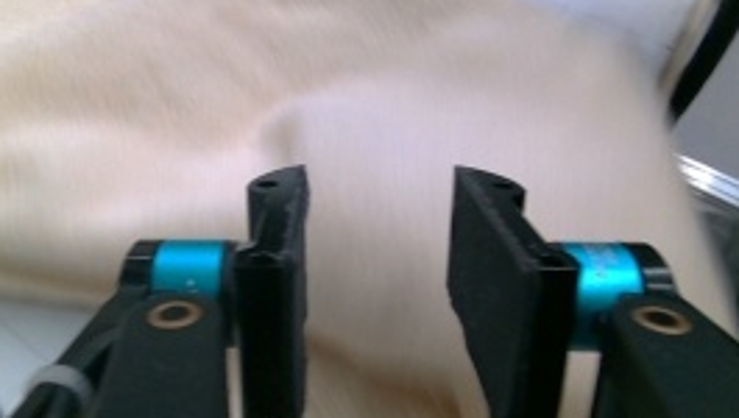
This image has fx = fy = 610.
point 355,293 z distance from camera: 18.4 cm
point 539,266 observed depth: 7.9 cm
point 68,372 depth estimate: 6.5 cm
